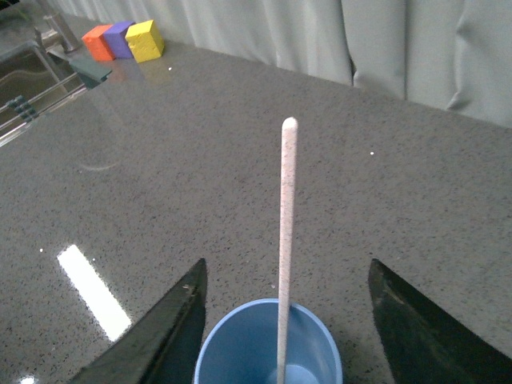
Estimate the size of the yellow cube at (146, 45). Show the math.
True size ≈ 8.0 cm
Edges: (137, 24), (152, 58)
Size in pixels = √((152 - 137)² + (58 - 24)²) = 37 px
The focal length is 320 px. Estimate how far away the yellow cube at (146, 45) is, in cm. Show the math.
Distance = focal length × true size / size in pixels = 320 × 8.0 / 37 = 69.2 cm
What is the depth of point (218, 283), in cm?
32.4
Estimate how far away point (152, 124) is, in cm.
55.1
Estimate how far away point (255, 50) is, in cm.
59.4
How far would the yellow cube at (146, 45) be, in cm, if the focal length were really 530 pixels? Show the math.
Distance = focal length × true size / size in pixels = 530 × 8.0 / 37 = 114.6 cm
